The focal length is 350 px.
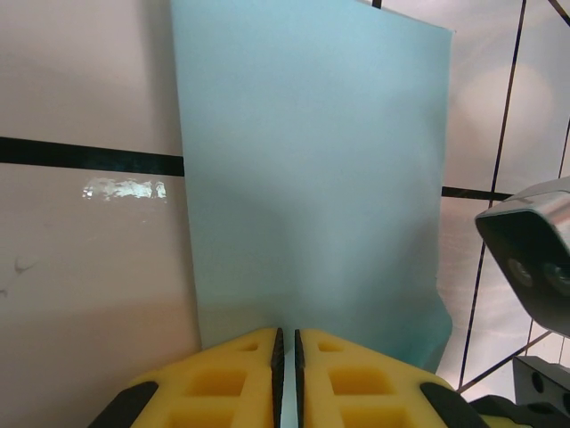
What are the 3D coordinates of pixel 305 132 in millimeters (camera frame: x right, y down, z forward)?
(6, -21, 90)

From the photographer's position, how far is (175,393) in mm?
61

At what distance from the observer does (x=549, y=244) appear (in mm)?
90

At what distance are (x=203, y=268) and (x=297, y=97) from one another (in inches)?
1.85

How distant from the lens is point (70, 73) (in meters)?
0.058

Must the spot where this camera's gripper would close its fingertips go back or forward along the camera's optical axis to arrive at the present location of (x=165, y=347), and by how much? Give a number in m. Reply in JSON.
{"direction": "back", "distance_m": 0.018}

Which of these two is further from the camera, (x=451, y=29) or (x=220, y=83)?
(x=451, y=29)

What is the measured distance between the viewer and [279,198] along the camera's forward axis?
0.088 meters

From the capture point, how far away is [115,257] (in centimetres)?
6.7

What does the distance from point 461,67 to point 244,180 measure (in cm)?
10.4

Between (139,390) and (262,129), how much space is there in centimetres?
5.9

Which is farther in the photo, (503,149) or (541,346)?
(541,346)

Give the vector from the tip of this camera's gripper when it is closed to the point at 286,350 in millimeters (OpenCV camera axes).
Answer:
(-1, 3, 4)

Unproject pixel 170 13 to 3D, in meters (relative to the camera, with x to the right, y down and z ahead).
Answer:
(-0.021, -0.038, 0.066)

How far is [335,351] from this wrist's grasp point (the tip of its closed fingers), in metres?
0.021

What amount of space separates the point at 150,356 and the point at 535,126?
0.214m

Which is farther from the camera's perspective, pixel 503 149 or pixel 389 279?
pixel 503 149

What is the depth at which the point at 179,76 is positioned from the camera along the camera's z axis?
6.9 cm

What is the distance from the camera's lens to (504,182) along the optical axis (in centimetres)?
17.3

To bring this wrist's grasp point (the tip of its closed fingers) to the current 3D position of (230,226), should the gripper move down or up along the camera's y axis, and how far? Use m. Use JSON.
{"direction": "up", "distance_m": 0.032}

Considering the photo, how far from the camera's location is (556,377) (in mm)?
118

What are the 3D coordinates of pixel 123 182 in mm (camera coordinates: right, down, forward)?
(-30, -6, 66)

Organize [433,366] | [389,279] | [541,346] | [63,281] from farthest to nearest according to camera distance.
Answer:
[541,346], [433,366], [389,279], [63,281]

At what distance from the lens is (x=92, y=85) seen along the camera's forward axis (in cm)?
6.0

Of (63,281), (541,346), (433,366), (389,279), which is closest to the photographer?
(63,281)

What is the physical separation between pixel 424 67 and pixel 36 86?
11.1 cm
